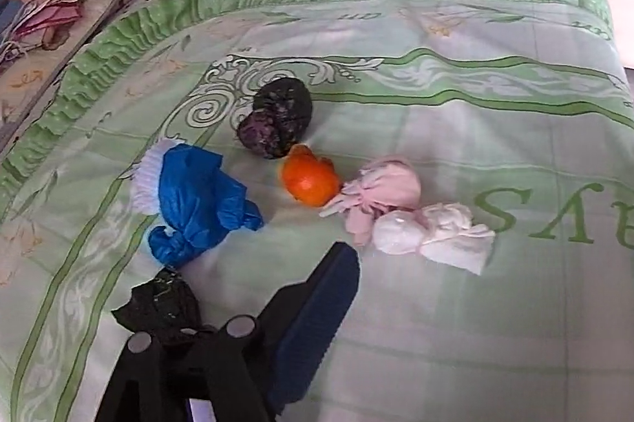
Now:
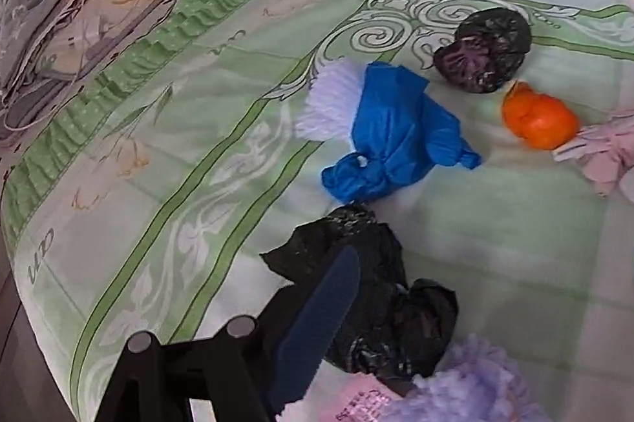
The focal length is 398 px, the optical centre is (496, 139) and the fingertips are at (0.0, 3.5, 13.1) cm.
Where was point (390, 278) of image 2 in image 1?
[184, 324]
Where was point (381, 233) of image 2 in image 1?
[179, 290]
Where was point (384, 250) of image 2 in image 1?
[181, 303]
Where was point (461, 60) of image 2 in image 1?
[252, 132]
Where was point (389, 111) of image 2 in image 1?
[177, 191]
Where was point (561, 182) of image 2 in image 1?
[327, 236]
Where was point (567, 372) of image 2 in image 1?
[318, 403]
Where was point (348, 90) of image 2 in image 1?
[160, 172]
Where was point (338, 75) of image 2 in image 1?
[152, 159]
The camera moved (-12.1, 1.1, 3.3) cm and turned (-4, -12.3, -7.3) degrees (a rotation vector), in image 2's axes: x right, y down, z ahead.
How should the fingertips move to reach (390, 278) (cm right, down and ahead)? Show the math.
Match in image 1: (184, 324)
Lens distortion: too large to triangulate
Depth ≈ 19.8 cm
Right of the camera ≈ -5.7 cm
Down from the camera ≈ 7.4 cm
From the fingertips = (right, down, depth) - fingertips = (-5.7, 7.4, 19.8) - (0.0, 3.5, 13.1) = (-5.7, 3.9, 6.7) cm
Between the fingers? no
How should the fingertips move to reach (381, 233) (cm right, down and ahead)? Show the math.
Match in image 1: (179, 290)
Lens distortion: too large to triangulate
Depth ≈ 21.5 cm
Right of the camera ≈ -6.6 cm
Down from the camera ≈ 5.4 cm
From the fingertips = (right, down, depth) - fingertips = (-6.6, 5.4, 21.5) - (0.0, 3.5, 13.1) = (-6.6, 1.9, 8.4) cm
Between the fingers? no
